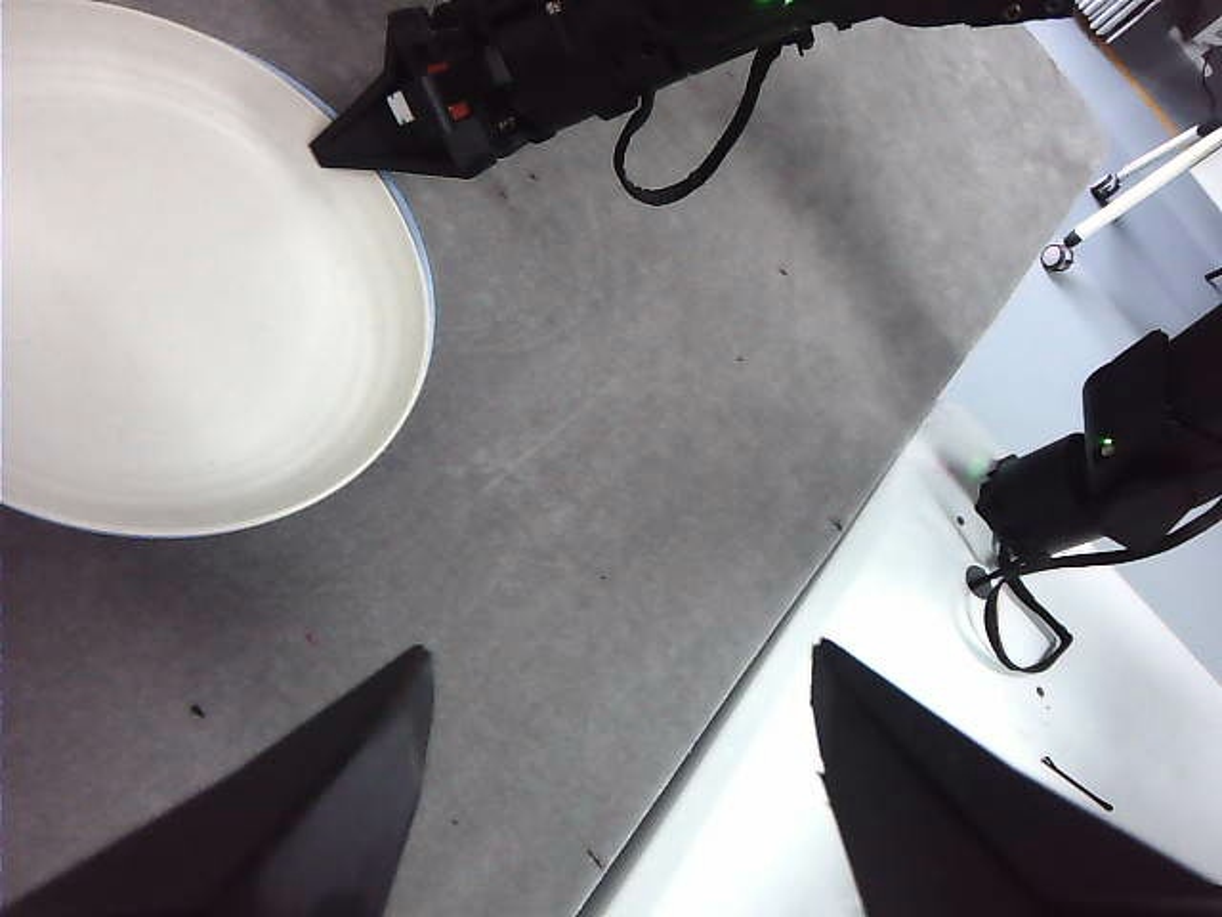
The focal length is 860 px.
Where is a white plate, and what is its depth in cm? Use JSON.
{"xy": [218, 297], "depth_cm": 31.8}
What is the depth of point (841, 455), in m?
0.495
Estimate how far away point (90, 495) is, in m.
0.276
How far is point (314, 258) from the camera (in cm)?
33.6
